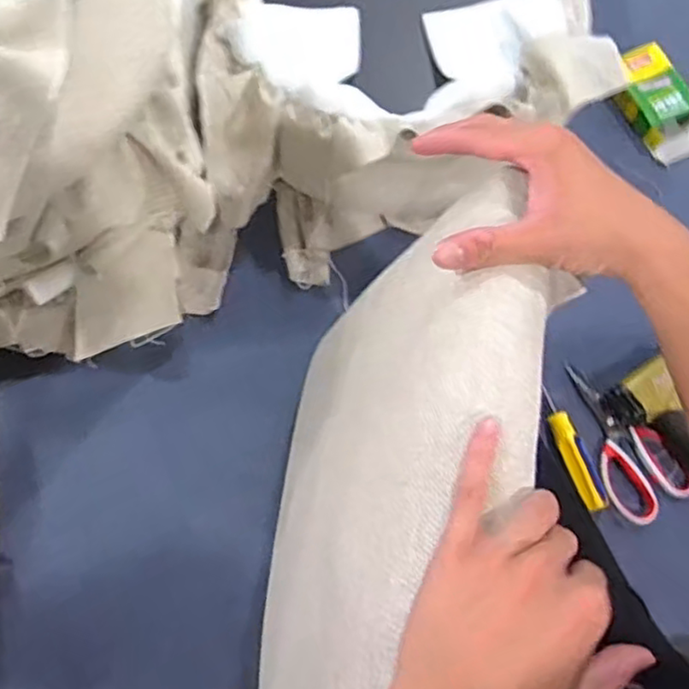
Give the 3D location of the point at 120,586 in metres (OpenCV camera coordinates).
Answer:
(-0.246, 0.266, 0.748)

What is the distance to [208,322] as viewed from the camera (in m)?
0.823

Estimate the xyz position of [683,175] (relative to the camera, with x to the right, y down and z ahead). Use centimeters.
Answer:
(44.6, -22.2, 89.0)

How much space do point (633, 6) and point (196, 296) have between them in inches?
30.77

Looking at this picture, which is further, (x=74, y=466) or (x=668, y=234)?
(x=74, y=466)

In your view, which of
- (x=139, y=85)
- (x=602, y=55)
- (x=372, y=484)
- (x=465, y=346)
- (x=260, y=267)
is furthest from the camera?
(x=260, y=267)

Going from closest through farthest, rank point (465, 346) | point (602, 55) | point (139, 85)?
point (465, 346), point (139, 85), point (602, 55)

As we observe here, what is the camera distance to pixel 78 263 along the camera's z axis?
697 mm

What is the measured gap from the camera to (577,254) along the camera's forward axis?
37.9cm

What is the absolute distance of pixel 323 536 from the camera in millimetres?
490

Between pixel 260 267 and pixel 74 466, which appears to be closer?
pixel 74 466

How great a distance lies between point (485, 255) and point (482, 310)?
3.2cm

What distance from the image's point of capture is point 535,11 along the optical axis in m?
0.761

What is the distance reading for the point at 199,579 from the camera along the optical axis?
75.3 centimetres

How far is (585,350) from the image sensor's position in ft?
2.660

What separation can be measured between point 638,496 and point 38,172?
2.279 feet

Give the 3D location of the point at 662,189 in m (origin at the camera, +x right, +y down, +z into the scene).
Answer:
(0.417, -0.203, 0.885)

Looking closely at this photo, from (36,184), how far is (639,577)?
2.378 feet

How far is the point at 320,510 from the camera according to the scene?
507mm

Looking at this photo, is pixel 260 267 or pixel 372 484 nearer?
pixel 372 484

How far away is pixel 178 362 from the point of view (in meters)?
0.806

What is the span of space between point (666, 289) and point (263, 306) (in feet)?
1.777

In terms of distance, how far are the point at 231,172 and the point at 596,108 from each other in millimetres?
491
